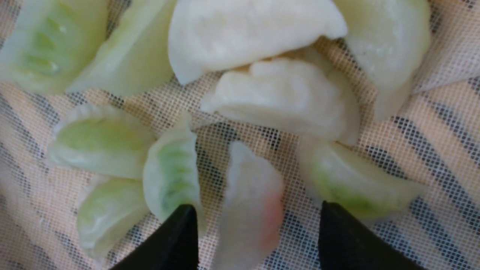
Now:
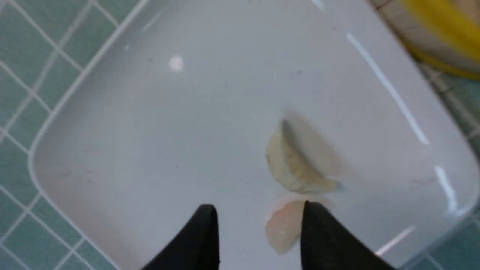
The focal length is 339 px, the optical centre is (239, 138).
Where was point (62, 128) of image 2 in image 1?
out of view
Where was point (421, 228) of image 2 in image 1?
out of view
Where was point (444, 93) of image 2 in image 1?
out of view
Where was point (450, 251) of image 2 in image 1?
out of view
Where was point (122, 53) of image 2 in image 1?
out of view
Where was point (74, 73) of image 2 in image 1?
out of view
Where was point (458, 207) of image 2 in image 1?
out of view
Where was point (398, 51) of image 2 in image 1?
out of view
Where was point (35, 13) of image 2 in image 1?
out of view
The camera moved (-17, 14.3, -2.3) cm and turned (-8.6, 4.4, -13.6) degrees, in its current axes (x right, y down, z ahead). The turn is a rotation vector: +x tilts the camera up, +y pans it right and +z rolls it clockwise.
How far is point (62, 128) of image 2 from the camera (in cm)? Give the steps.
Same point in image 1: out of view, so can't triangulate
Depth ≈ 22.5 cm
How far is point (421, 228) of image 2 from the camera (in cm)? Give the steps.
Same point in image 1: out of view, so can't triangulate
Depth ≈ 22.7 cm
